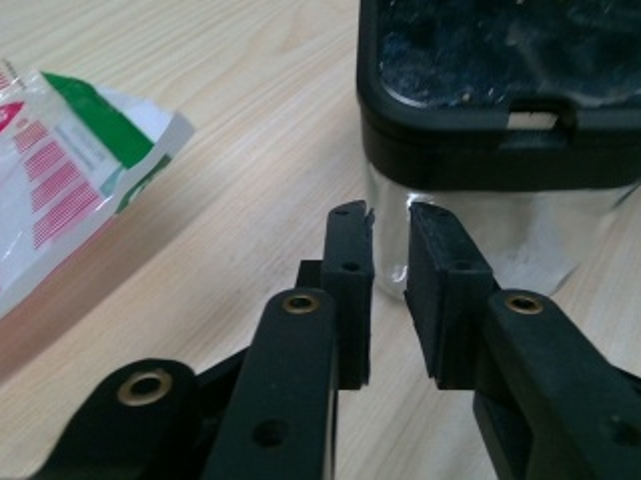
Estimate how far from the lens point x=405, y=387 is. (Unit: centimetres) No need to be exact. I'd say 14 centimetres.
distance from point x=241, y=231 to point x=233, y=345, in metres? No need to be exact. About 0.05 metres apart.
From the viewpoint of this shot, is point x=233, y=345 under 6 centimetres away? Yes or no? no
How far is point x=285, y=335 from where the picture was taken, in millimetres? 68 millimetres.
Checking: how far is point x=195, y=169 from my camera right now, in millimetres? 201 millimetres.
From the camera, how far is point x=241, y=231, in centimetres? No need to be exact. 18 centimetres.
